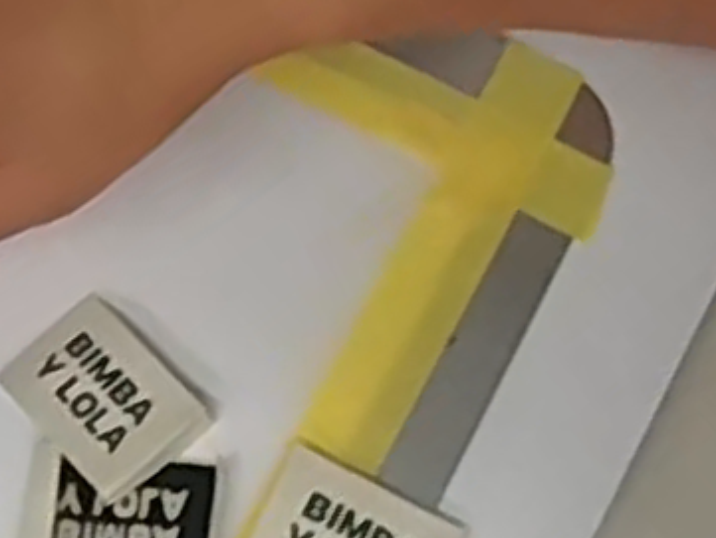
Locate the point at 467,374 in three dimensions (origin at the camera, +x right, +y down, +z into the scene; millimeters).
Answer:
(29, 28, 345)

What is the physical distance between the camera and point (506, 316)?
1.156ft

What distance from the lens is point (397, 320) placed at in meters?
0.35

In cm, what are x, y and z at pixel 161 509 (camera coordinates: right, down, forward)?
(-5.1, 6.2, 32.7)

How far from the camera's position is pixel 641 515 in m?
0.35

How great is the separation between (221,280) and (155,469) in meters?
0.06

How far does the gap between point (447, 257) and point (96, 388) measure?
102 millimetres

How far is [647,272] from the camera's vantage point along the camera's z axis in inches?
14.17

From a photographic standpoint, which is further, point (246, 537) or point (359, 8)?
point (246, 537)

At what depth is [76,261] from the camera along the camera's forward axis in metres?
0.35

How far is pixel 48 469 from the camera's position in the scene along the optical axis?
0.33 metres

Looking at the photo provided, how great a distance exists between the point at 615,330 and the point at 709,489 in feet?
0.16

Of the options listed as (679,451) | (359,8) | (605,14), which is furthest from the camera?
(679,451)

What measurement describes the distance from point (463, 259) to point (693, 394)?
74 mm

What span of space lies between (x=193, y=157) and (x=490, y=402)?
0.363 feet

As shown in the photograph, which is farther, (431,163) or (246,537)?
(431,163)

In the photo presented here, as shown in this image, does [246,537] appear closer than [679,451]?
Yes

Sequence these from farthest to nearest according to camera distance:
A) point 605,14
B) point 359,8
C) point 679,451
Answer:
point 679,451, point 605,14, point 359,8

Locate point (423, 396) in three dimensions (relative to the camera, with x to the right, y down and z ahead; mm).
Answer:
(17, 34, 341)

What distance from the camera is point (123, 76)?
28.6cm

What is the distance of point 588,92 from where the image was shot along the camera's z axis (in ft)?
1.23

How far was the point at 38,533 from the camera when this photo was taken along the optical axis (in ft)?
1.05

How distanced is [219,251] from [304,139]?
0.04 metres
